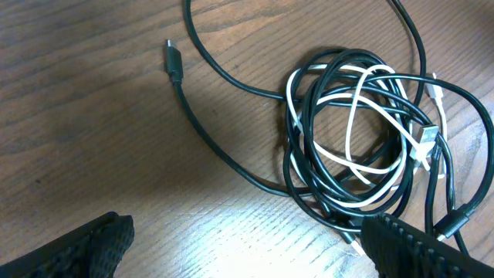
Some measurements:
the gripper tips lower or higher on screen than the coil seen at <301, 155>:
lower
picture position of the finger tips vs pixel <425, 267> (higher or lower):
higher
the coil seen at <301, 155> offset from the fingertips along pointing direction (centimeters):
7.6
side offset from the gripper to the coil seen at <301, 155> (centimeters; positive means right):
3.6
